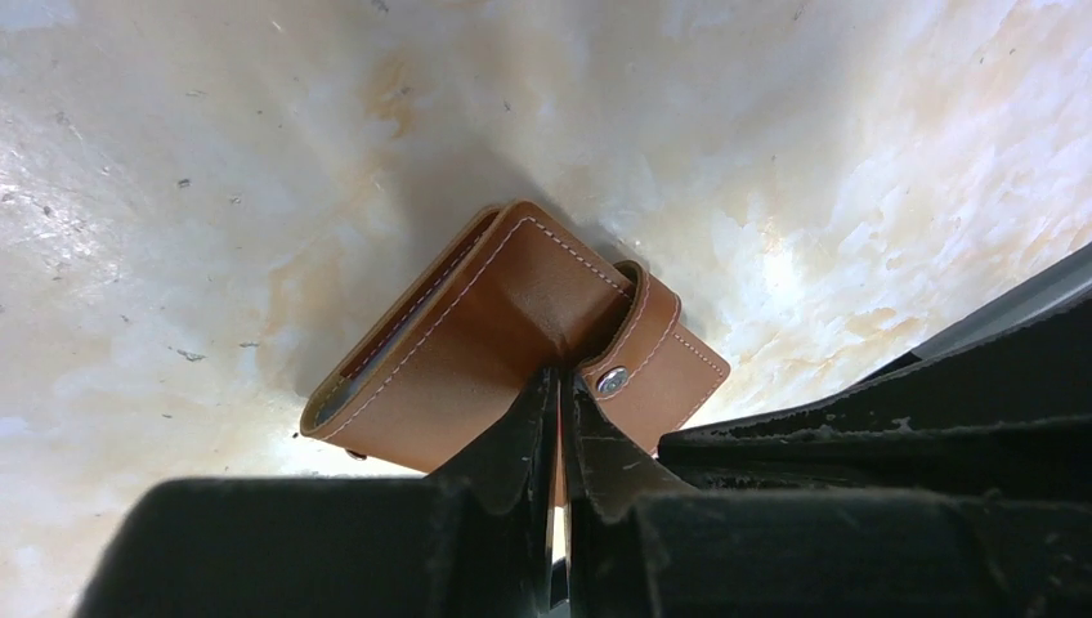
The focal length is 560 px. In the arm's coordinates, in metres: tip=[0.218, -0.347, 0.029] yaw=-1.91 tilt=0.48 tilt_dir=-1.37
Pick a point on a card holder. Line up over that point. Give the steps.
Card holder: at (520, 303)
Where the gripper would land: (532, 345)
Error right in the picture ~ -0.009 m
Error up in the picture ~ 0.028 m
Picture right, in the arm's axes = (cos(yaw), sin(yaw)) = (cos(-1.91), sin(-1.91)) = (-0.333, -0.943)
Picture up, in the arm's axes = (-sin(yaw), cos(yaw)) = (0.943, -0.333)
Move = error right * picture right + error up * picture up = -0.009 * (-0.333, -0.943) + 0.028 * (0.943, -0.333) = (0.029, -0.001) m
New position = tip + move = (0.218, -0.347) + (0.029, -0.001) = (0.247, -0.348) m
Distance to move = sqrt(0.029**2 + (-0.001)**2) = 0.029 m
Lined up to begin with (within 0.02 m)? 0.029 >= 0.02, so no
